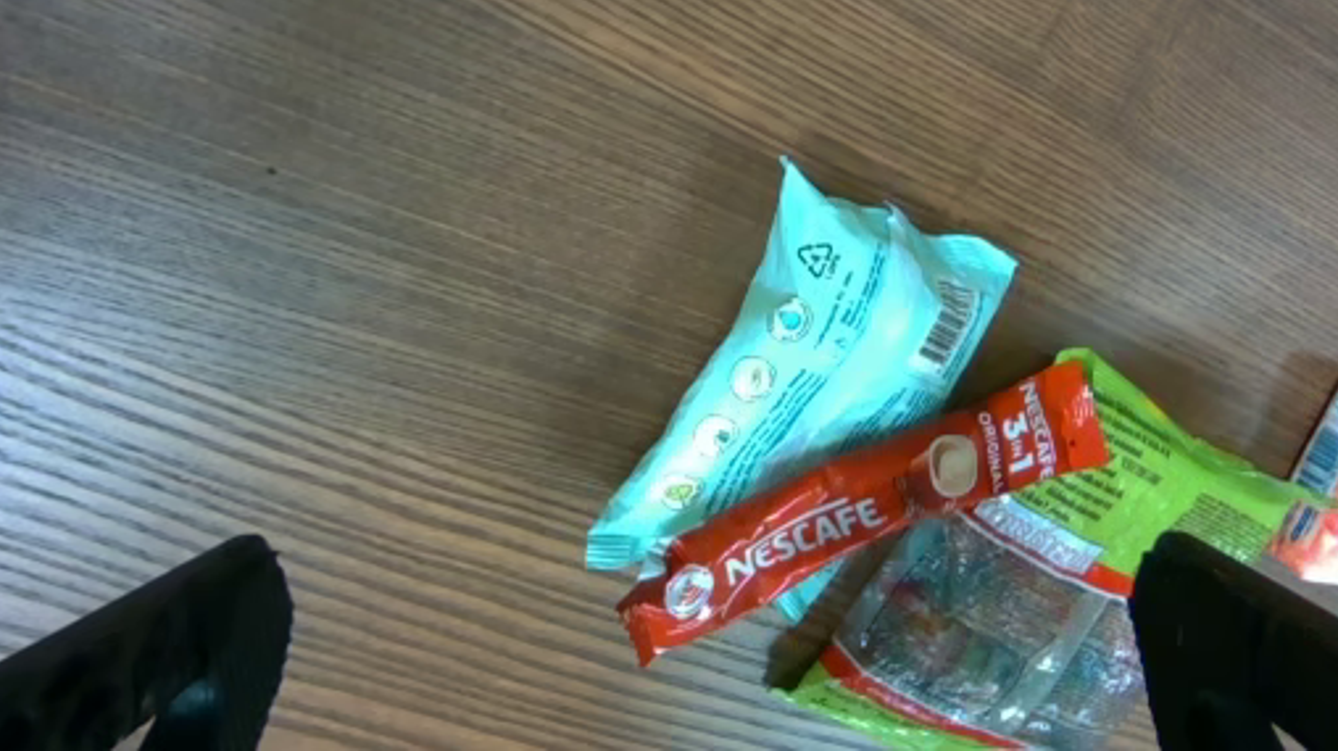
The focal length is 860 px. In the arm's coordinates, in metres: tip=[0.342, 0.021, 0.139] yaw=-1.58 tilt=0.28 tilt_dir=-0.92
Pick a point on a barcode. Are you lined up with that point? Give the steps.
Barcode: pixel (952, 328)
Where the gripper would land: (587, 248)
Gap right in the image ≈ 0.099 m
Gap up in the image ≈ -0.021 m
Image right, in the arm's axes = (cos(yaw), sin(yaw)) = (cos(-1.58), sin(-1.58)) = (-0.009, -1.000)
Image up, in the arm's axes = (-sin(yaw), cos(yaw)) = (1.000, -0.009)
Move = gap right × image right + gap up × image up = 0.099 × (-0.009, -1.000) + (-0.021) × (1.000, -0.009) = (-0.022, -0.099) m
New position = tip + move = (0.342, 0.021) + (-0.022, -0.099) = (0.320, -0.078) m
Length of the move = √((-0.022)² + (-0.099)²) = 0.101 m
Lined up (within 0.02 m)? 0.101 ≥ 0.02, so no
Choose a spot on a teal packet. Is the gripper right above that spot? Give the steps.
Teal packet: pixel (838, 359)
Where the gripper would land: (587, 248)
Gap right in the image ≈ 0.063 m
Gap up in the image ≈ -0.025 m
Image right, in the arm's axes = (cos(yaw), sin(yaw)) = (cos(-1.58), sin(-1.58)) = (-0.009, -1.000)
Image up, in the arm's axes = (-sin(yaw), cos(yaw)) = (1.000, -0.009)
Move = gap right × image right + gap up × image up = 0.063 × (-0.009, -1.000) + (-0.025) × (1.000, -0.009) = (-0.026, -0.063) m
New position = tip + move = (0.342, 0.021) + (-0.026, -0.063) = (0.316, -0.042) m
Length of the move = √((-0.026)² + (-0.063)²) = 0.068 m
Lined up (within 0.02 m)? 0.068 ≥ 0.02, so no
